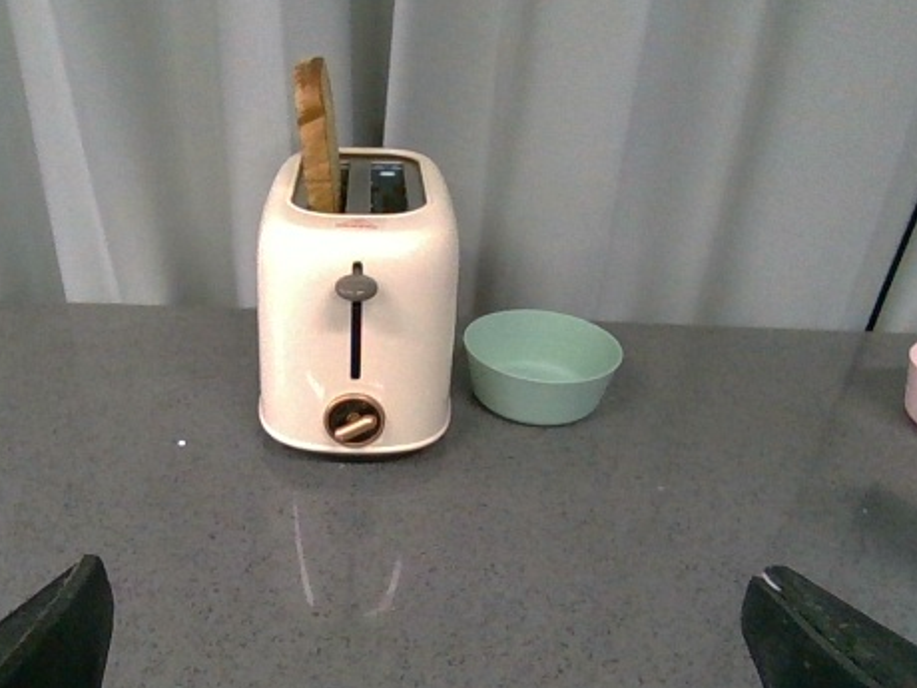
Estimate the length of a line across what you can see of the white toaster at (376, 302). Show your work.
Physical size ≈ 12.2 cm
Edges: (258, 302), (455, 302)
Apparent size = 455 - 258 = 197 px
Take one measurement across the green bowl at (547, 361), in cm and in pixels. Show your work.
Physical size ≈ 11.4 cm
Edges: (471, 366), (616, 366)
Apparent size = 616 - 471 = 145 px
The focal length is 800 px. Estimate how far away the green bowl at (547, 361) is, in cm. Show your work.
Depth = focal length × physical size / apparent size = 800 × 11.4 / 145 = 62.9 cm
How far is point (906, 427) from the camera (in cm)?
60.5
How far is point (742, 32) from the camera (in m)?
0.619
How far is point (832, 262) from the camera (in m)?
0.712
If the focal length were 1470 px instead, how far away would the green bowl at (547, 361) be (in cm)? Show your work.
Depth = focal length × physical size / apparent size = 1470 × 11.4 / 145 = 115.6 cm
